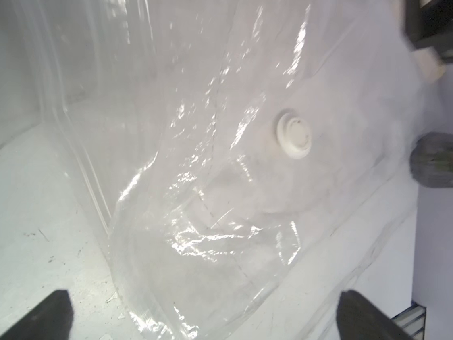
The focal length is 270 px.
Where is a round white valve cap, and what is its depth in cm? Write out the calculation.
Position in the image: (293, 130)
Edges: (294, 113), (294, 158)
Size in pixels = 158 − 113 = 45 px
Real size ≈ 5.6 cm
Distance from the camera = focal length × real size ÷ size in pixels = 270 × 5.6 ÷ 45 = 33.6 cm
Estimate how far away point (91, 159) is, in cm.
22.6
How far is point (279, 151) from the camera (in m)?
0.342
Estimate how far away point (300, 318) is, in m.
0.374
